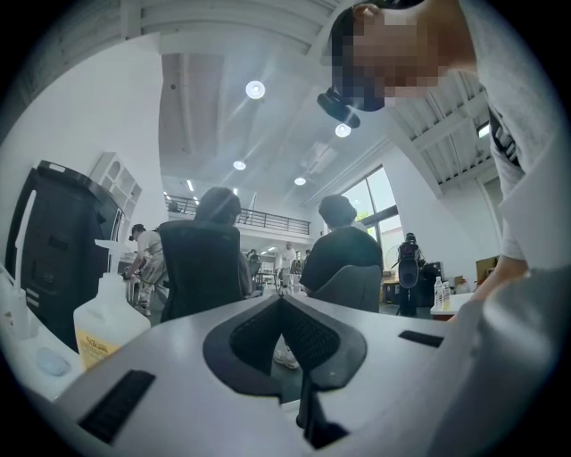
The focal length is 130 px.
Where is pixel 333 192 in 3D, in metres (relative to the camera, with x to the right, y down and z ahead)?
(2.319, -1.677, 5.951)

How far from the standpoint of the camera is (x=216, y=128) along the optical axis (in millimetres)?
4208

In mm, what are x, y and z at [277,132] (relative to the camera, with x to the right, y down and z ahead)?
(-244, -3536, 4339)

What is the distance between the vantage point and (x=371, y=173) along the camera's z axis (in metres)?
4.416

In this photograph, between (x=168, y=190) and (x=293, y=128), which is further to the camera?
(x=168, y=190)

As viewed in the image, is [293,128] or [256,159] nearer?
[293,128]

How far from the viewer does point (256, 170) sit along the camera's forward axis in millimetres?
5933

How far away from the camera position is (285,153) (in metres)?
5.080

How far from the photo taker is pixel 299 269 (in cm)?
352.8

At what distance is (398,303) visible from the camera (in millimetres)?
2397

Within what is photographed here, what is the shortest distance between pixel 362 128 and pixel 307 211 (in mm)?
4612

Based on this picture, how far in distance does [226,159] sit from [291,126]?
3.186 m

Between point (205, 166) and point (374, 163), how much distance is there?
7093mm

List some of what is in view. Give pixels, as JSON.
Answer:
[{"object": "white jug", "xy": [105, 322]}]

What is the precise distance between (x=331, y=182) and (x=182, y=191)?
23.587 feet

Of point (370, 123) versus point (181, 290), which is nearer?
point (181, 290)

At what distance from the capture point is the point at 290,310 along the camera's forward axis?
0.094 m

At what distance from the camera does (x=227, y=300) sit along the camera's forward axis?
58.5 cm
